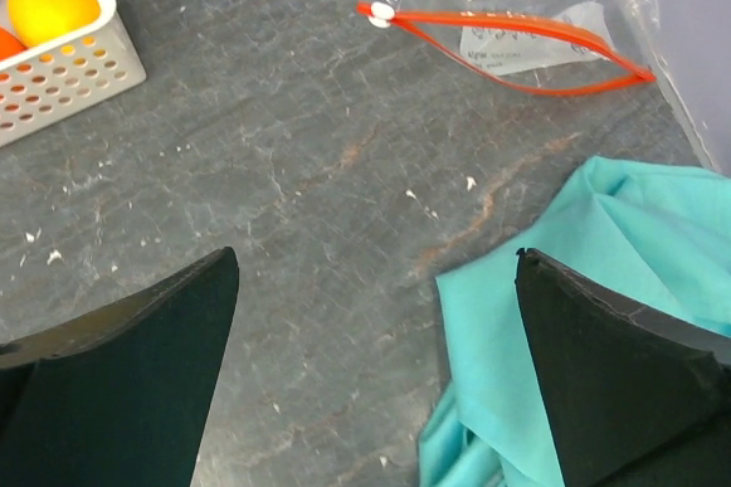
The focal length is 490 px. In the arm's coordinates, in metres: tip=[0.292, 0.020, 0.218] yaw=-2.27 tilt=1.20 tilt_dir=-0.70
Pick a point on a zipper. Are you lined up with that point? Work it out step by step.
Zipper: pixel (383, 14)
Going straight down, the gripper lands at: (377, 313)
Offset right in the image ≈ 0.004 m
Offset up in the image ≈ 0.180 m
Image right, in the arm's axes = (cos(yaw), sin(yaw)) = (cos(-2.27), sin(-2.27)) = (-0.644, -0.765)
Image up, in the arm's axes = (-sin(yaw), cos(yaw)) = (0.765, -0.644)
Move = offset right × image right + offset up × image up = 0.004 × (-0.644, -0.765) + 0.180 × (0.765, -0.644) = (0.135, -0.119) m
New position = tip + move = (0.292, 0.020) + (0.135, -0.119) = (0.427, -0.099) m
Distance to move = √(0.135² + (-0.119)²) = 0.180 m
Lined up (within 0.02 m)? 0.180 ≥ 0.02, so no
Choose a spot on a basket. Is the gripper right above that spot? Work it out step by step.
Basket: pixel (30, 91)
Going straight down, the gripper lands at: (377, 313)
Offset right in the image ≈ -0.245 m
Offset up in the image ≈ 0.150 m
Image right, in the arm's axes = (cos(yaw), sin(yaw)) = (cos(-2.27), sin(-2.27)) = (-0.644, -0.765)
Image up, in the arm's axes = (-sin(yaw), cos(yaw)) = (0.765, -0.644)
Move = offset right × image right + offset up × image up = -0.245 × (-0.644, -0.765) + 0.150 × (0.765, -0.644) = (0.273, 0.091) m
New position = tip + move = (0.292, 0.020) + (0.273, 0.091) = (0.565, 0.111) m
Distance to move = √(0.273² + 0.091²) = 0.288 m
Lined up (within 0.02 m)? 0.288 ≥ 0.02, so no
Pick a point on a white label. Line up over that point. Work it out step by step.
White label: pixel (497, 52)
Going straight down, the gripper lands at: (377, 313)
Offset right in the image ≈ 0.102 m
Offset up in the image ≈ 0.215 m
Image right, in the arm's axes = (cos(yaw), sin(yaw)) = (cos(-2.27), sin(-2.27)) = (-0.644, -0.765)
Image up, in the arm's axes = (-sin(yaw), cos(yaw)) = (0.765, -0.644)
Move = offset right × image right + offset up × image up = 0.102 × (-0.644, -0.765) + 0.215 × (0.765, -0.644) = (0.099, -0.216) m
New position = tip + move = (0.292, 0.020) + (0.099, -0.216) = (0.391, -0.196) m
Distance to move = √(0.099² + (-0.216)²) = 0.238 m
Lined up to begin with (within 0.02 m)? 0.238 ≥ 0.02, so no
